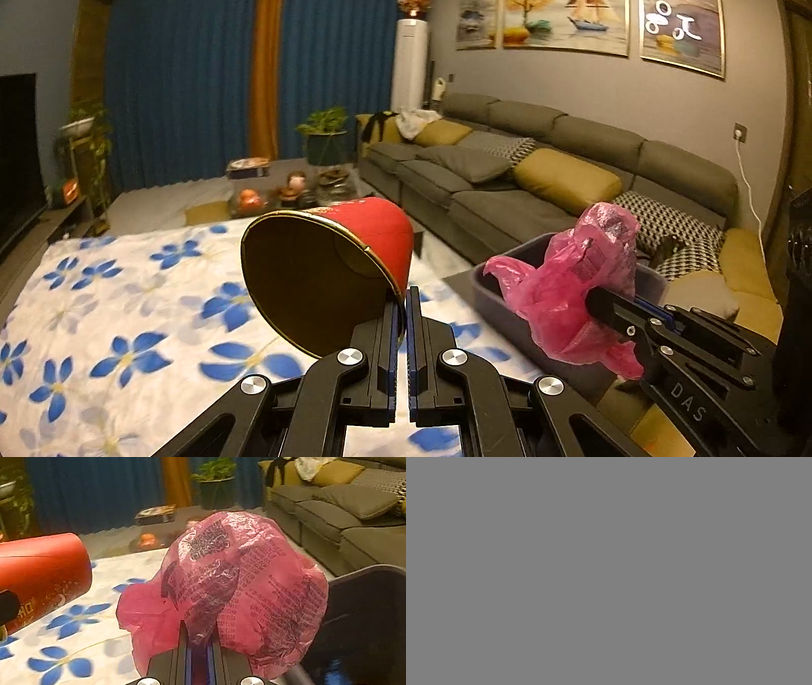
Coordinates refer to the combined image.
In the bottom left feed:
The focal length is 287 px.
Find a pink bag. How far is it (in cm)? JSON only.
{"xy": [236, 590], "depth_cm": 10.6}
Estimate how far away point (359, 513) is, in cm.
146.0
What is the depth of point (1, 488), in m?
1.885
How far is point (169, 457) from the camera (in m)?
3.077
